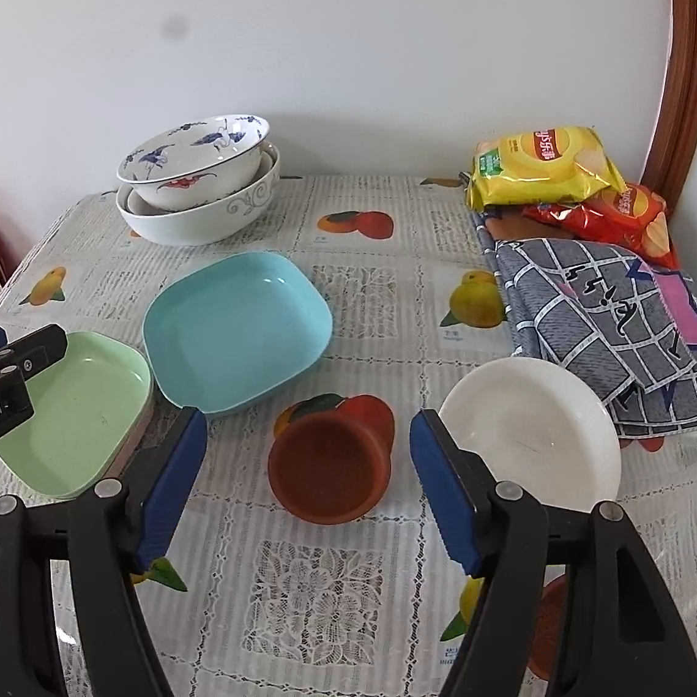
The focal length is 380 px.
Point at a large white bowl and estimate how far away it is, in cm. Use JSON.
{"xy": [537, 424], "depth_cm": 21.0}
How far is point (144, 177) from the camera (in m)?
0.409
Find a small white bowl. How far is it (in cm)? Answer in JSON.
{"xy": [217, 220], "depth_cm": 35.3}
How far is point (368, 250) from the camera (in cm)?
37.2
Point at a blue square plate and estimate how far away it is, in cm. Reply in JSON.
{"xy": [238, 328], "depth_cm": 31.6}
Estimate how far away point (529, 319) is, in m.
0.263
